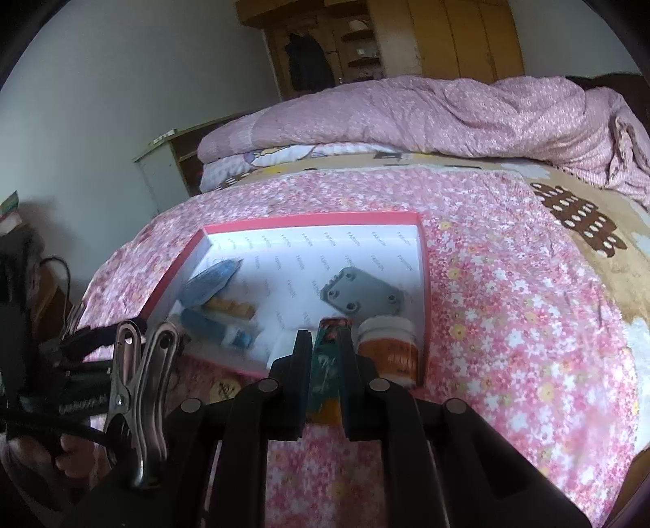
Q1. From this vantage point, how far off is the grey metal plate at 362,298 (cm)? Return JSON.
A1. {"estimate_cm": 20.6}

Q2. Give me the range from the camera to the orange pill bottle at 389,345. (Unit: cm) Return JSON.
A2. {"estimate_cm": 13.8}

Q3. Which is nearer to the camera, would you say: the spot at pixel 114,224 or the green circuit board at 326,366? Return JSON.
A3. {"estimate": "green circuit board at 326,366"}

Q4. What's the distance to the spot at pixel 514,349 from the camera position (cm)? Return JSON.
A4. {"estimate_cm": 13.7}

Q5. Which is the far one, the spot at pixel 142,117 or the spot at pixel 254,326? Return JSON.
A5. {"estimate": "spot at pixel 142,117"}

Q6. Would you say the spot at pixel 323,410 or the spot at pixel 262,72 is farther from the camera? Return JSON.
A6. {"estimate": "spot at pixel 262,72"}

